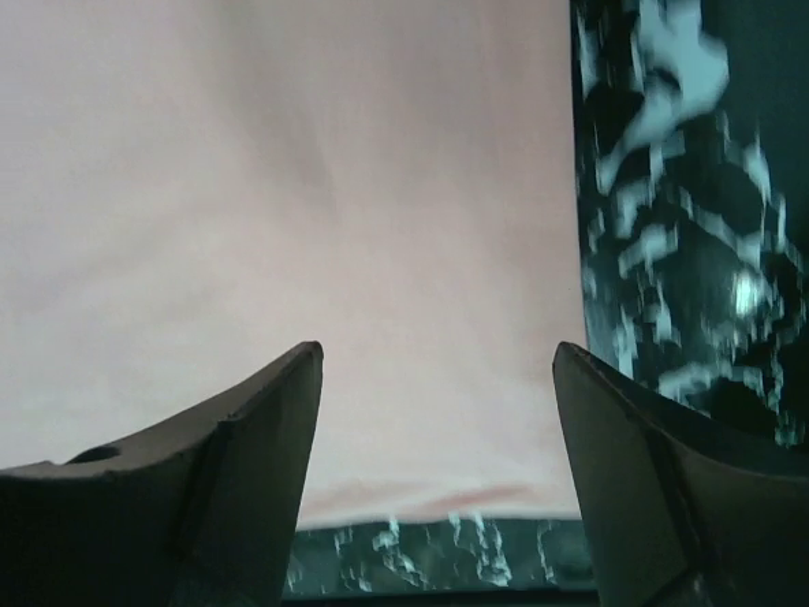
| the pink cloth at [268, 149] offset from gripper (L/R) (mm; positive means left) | +54 |
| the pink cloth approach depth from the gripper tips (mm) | 64 |
